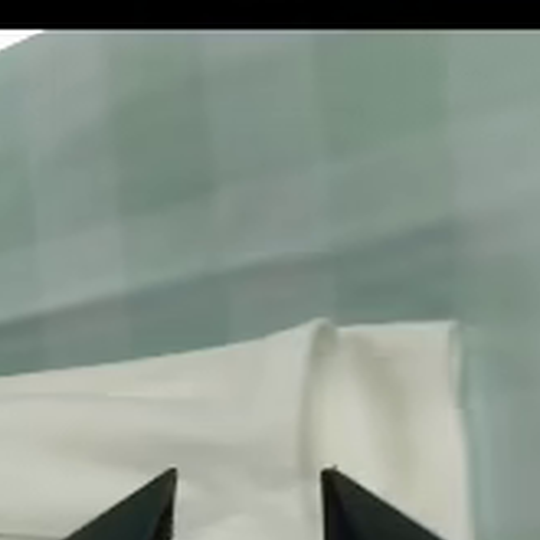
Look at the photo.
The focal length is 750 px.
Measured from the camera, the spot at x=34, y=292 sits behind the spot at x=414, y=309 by 0.06 m.
